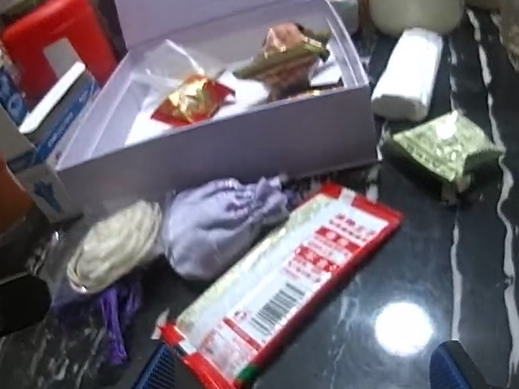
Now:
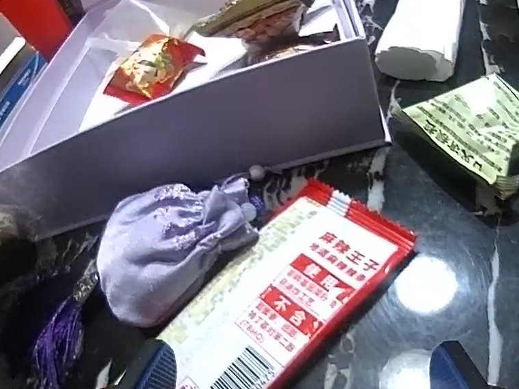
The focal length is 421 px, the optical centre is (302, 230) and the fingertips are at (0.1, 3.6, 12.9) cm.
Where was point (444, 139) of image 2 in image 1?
[419, 155]
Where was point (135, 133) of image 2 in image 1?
[181, 148]
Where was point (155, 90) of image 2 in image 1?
[196, 118]
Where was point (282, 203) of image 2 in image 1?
[304, 198]
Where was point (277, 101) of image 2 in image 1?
[296, 129]
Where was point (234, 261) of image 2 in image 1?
[273, 231]
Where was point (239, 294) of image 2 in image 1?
[279, 251]
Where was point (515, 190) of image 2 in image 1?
[468, 186]
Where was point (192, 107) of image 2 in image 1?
[227, 131]
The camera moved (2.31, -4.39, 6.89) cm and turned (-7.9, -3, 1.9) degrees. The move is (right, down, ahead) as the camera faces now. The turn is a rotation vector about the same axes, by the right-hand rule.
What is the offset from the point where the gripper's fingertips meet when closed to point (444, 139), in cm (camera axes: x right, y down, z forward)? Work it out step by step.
Same point in image 1: (419, 155)
Lens distortion: small
With the camera's turn undone = (419, 155) rotated by (7.9, 3, -1.9) degrees = (444, 87)
Shift in y = 87 - 139 = -52 px
Pixels from centre = 87 - 230 = -143 px
Depth = (focal length · move down - pixels from centre · move ahead) / shift = (421 · (-4.39) - (-143) · 6.89) / (-52) = (-1848.19 - (-985.27)) / (-52) = -862.92 / (-52) = 16.6 cm
Right of the camera ≈ 5.9 cm
Down from the camera ≈ -3.8 cm
Offset = (right, down, depth) - fingertips = (5.9, -3.8, 16.6) - (0.1, 3.6, 12.9) = (5.8, -7.4, 3.7) cm
Between the fingers? no
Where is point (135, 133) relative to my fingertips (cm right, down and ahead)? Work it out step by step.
Same point in image 1: (181, 148)
Lens distortion: too large to triangulate
Depth by eye ≈ 17.7 cm
Right of the camera ≈ -7.6 cm
Down from the camera ≈ -4.5 cm
Offset = (right, down, depth) - fingertips = (-7.6, -4.5, 17.7) - (0.1, 3.6, 12.9) = (-7.7, -8.1, 4.8) cm
Between the fingers? no
